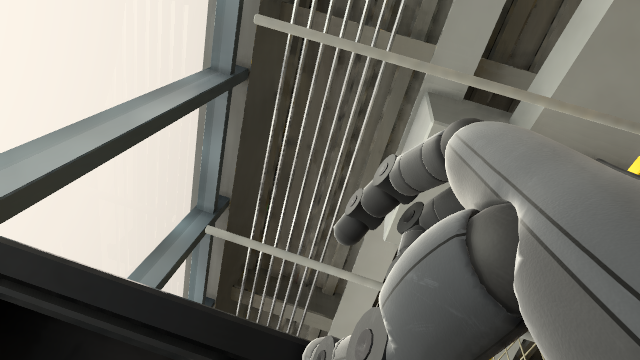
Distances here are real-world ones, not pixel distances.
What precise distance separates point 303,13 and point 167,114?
1368 mm

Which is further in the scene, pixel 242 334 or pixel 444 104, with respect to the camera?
pixel 444 104

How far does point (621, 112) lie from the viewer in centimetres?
173.7

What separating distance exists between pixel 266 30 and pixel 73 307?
2.393 metres

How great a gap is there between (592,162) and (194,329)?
156 mm

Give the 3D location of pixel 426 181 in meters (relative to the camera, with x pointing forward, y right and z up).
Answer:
(0.149, 0.042, -0.001)

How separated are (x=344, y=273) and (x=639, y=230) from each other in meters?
2.282

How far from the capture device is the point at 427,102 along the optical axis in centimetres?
211.2

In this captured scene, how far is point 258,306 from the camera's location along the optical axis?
3.761 m

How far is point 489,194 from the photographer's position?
0.091m

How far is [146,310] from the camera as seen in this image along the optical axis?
0.545ft

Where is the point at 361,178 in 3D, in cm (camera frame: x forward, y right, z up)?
(334.5, 36.6, 1.3)

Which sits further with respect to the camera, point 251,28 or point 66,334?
point 251,28

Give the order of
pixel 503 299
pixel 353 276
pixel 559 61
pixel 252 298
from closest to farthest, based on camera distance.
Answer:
1. pixel 503 299
2. pixel 559 61
3. pixel 353 276
4. pixel 252 298

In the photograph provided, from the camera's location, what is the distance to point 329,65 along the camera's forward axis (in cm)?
295.7

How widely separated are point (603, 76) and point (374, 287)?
1.552m

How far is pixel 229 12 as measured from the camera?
1.920m

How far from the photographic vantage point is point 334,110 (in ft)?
10.443

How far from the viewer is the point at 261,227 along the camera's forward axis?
12.473 feet

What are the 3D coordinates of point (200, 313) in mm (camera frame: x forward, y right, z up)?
(167, -53, -59)

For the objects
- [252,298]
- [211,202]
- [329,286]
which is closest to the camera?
[211,202]

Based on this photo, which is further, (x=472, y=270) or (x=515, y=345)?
(x=515, y=345)

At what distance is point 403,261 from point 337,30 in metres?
2.579
